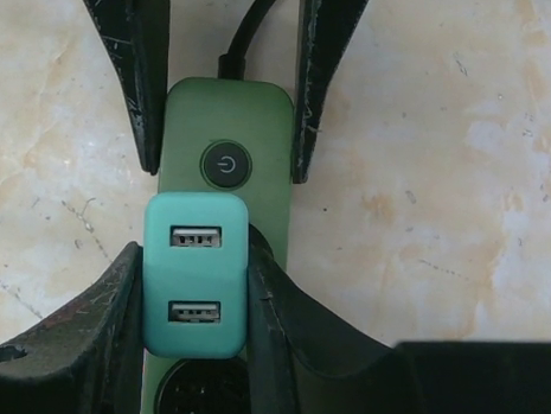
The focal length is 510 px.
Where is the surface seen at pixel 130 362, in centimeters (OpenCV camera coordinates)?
(-3.2, 3.4, 11.2)

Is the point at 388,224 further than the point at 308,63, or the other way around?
the point at 388,224

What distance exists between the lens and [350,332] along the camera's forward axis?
0.291 feet

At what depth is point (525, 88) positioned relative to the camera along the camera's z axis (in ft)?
0.761

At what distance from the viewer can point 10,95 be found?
0.651ft

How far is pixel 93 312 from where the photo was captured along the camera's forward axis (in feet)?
0.302

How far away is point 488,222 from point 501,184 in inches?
0.68

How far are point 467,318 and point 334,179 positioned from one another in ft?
0.256

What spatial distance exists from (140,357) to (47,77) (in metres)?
0.131

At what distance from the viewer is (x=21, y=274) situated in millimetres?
194

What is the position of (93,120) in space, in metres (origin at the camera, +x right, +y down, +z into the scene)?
(-0.075, -0.036, 0.203)

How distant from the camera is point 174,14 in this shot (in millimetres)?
211

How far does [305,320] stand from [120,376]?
0.129 ft

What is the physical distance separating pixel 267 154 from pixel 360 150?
0.059 metres

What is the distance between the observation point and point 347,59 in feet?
0.725

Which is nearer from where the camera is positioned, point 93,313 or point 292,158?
point 93,313

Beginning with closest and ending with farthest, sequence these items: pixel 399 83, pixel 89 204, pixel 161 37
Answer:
pixel 161 37
pixel 89 204
pixel 399 83

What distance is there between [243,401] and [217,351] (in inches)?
1.08

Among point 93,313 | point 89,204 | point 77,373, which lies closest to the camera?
point 77,373

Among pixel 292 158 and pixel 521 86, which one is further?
pixel 521 86

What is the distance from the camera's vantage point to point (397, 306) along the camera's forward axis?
0.216 meters

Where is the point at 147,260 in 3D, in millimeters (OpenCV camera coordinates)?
(-31, 13, 120)

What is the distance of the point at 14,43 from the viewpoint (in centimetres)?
20.0
